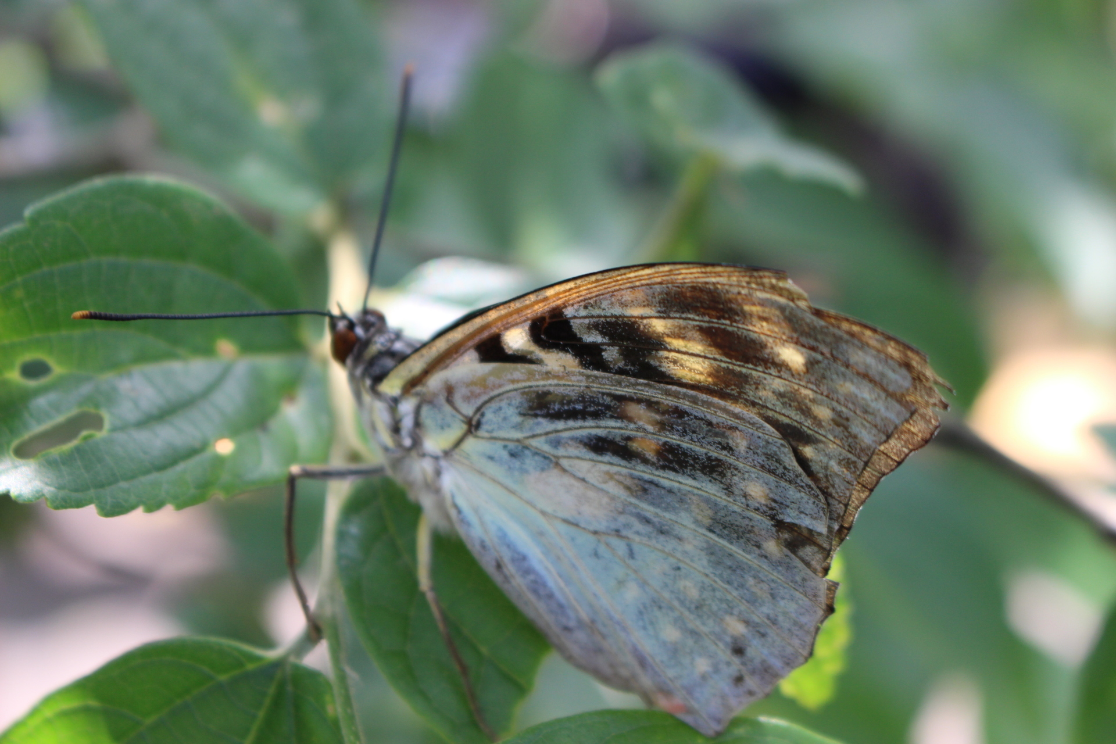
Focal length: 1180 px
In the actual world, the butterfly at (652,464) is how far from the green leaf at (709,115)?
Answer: Approximately 1.2 inches
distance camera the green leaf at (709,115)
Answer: Approximately 3.4 inches
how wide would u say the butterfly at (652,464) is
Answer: Approximately 1.1 inches
